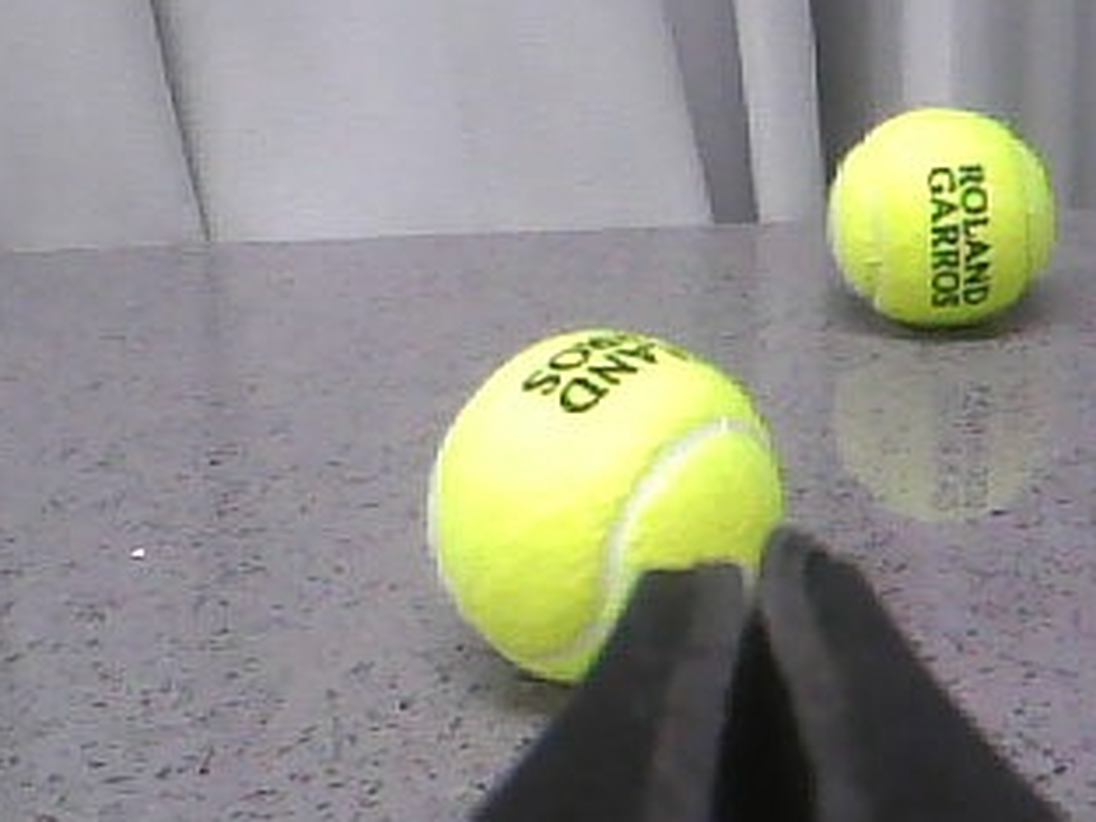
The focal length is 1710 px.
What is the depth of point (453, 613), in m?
0.370
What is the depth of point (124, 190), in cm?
66.5
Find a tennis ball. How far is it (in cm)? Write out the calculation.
Pixel: (607, 459)
Edge pixels: (444, 579), (744, 393)
Size in the image = √((744 - 444)² + (579 - 393)²) = 353 px
Real size ≈ 6.6 cm
Distance from the camera = focal length × real size / size in the image = 1710 × 6.6 / 353 = 32.0 cm
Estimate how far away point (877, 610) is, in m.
0.109
